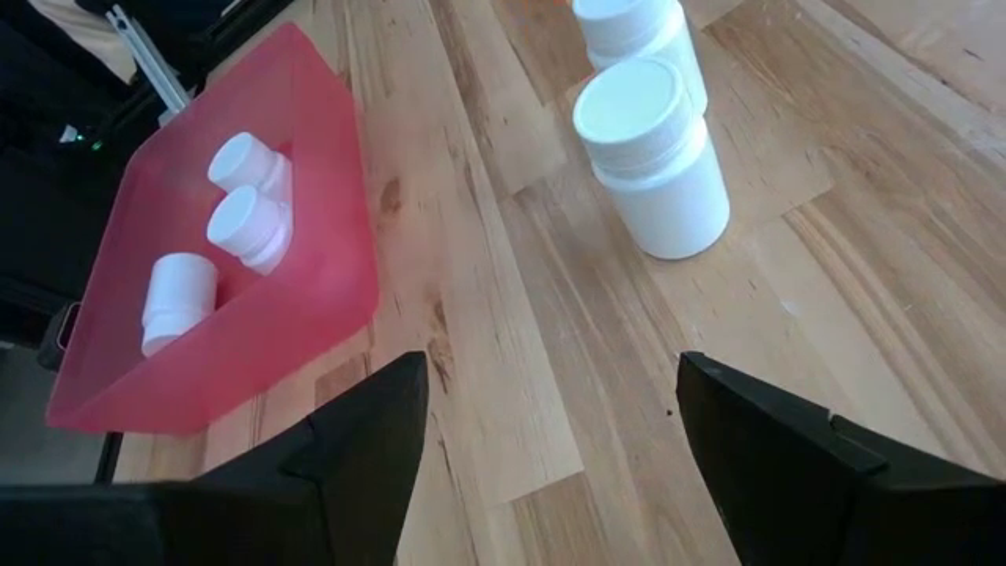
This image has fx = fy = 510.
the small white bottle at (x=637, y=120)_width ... 3.7 centimeters
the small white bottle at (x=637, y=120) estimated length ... 7.7 centimeters
